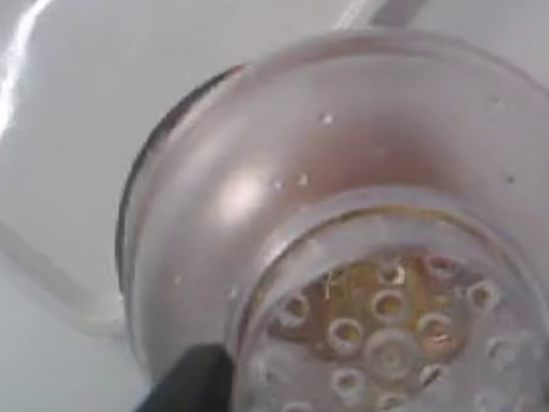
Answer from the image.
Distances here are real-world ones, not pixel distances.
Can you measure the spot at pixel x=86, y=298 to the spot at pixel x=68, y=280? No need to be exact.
10 mm

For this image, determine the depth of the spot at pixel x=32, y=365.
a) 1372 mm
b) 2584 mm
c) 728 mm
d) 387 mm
d) 387 mm

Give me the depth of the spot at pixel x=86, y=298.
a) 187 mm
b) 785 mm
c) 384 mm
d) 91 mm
c) 384 mm

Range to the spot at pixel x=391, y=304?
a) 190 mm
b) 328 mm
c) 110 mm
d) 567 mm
c) 110 mm

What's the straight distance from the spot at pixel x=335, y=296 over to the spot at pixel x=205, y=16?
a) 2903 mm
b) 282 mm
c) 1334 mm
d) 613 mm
b) 282 mm

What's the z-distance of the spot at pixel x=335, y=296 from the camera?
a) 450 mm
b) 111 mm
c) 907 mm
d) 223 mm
b) 111 mm

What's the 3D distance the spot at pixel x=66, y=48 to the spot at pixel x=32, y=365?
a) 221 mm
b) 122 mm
b) 122 mm

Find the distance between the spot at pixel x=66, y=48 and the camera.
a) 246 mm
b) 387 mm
b) 387 mm

